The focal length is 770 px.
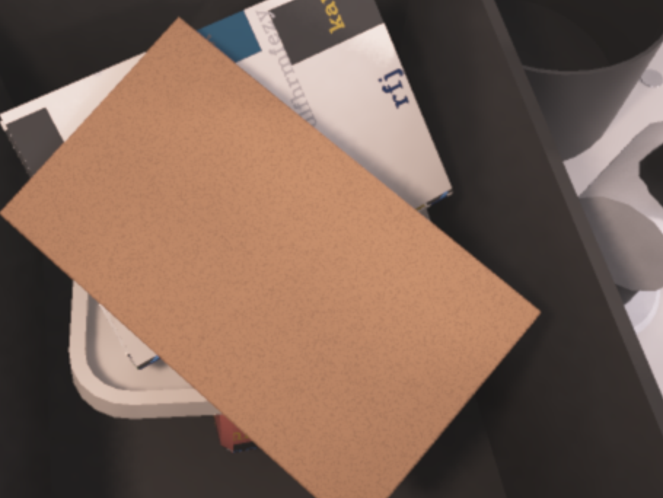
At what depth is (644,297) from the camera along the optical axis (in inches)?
21.40

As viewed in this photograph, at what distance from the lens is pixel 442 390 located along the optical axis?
34.0 centimetres

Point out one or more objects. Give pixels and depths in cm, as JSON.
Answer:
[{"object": "box", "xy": [271, 271], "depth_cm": 35.0}]

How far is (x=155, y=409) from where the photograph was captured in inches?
15.62

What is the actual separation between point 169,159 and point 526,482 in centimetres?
28.3

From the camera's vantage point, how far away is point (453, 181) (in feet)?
1.671

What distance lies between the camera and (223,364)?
1.129 feet

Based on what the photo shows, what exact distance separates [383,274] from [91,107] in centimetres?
16.3

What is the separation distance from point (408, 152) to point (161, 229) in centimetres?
15.8

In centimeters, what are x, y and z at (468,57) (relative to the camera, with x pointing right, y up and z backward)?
(7.9, 11.1, -44.9)

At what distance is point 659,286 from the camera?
449mm

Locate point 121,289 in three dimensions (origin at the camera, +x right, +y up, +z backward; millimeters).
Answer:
(-96, -18, -351)

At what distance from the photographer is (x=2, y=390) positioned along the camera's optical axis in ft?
1.376

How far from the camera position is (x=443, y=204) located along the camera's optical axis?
0.539 metres

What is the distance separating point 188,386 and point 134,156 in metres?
0.131
